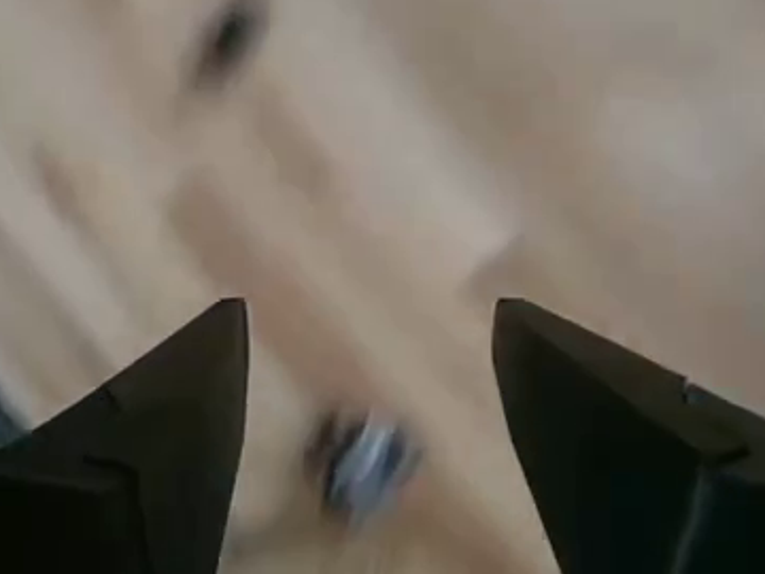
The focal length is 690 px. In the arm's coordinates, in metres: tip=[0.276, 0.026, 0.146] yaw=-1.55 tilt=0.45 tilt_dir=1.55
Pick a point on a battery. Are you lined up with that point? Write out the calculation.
Battery: pixel (366, 456)
Going straight down, the gripper lands at: (542, 128)
Error right in the image ≈ -0.062 m
Error up in the image ≈ -0.161 m
Image right, in the arm's axes = (cos(yaw), sin(yaw)) = (cos(-1.55), sin(-1.55)) = (0.021, -1.000)
Image up, in the arm's axes = (-sin(yaw), cos(yaw)) = (1.000, 0.021)
Move = error right × image right + error up × image up = -0.062 × (0.021, -1.000) + (-0.161) × (1.000, 0.021) = (-0.162, 0.059) m
Target = tip + move = (0.276, 0.026) + (-0.162, 0.059) = (0.114, 0.085) m
Distance to move = √((-0.162)² + 0.059²) = 0.172 m
Lined up (within 0.02 m)? 0.172 ≥ 0.02, so no
